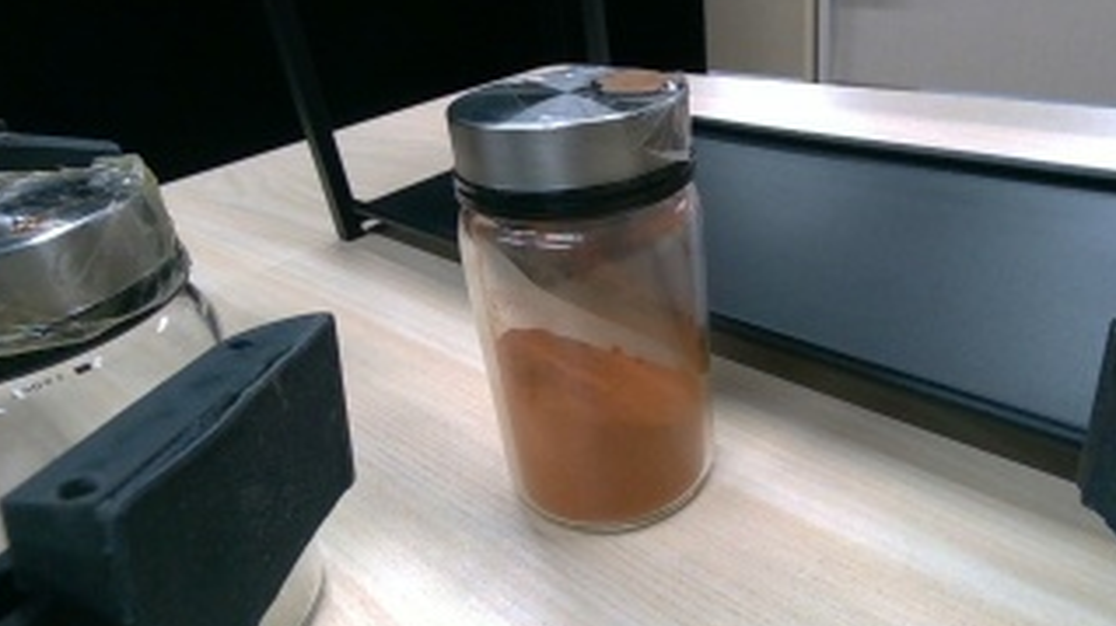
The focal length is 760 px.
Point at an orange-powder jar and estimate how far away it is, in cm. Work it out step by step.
Location: (589, 295)
Edge pixels: (475, 308), (705, 288)
Apparent size = √((705 − 475)² + (308 − 288)²) = 231 px
Real size ≈ 6.2 cm
Distance from the camera = focal length × real size / apparent size = 760 × 6.2 / 231 = 20.4 cm
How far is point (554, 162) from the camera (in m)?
0.176
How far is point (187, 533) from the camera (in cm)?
6.1
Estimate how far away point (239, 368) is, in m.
0.074
